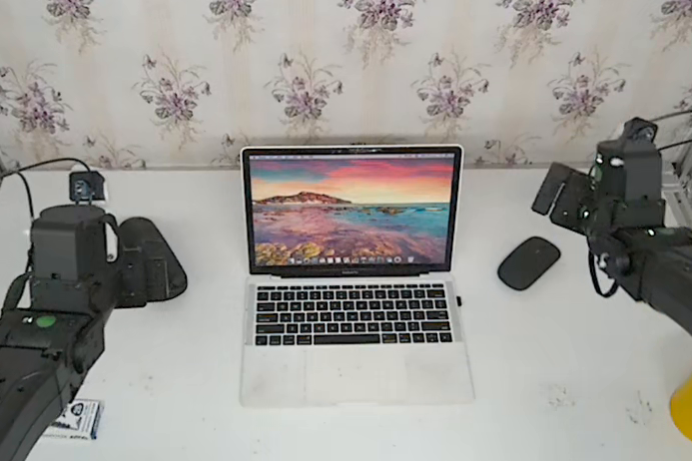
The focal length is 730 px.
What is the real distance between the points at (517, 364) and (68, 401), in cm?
62.6
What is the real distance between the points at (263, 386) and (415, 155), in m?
0.37
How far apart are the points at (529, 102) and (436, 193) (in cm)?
29.1
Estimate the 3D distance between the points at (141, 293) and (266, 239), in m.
0.31
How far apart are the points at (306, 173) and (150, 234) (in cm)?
28.7
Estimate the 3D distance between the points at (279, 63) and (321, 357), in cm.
45.9
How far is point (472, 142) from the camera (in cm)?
123.6
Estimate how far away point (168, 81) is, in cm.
114.7
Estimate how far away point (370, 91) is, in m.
1.17
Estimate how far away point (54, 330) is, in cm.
59.3
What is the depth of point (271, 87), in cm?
116.1
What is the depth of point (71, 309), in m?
0.64
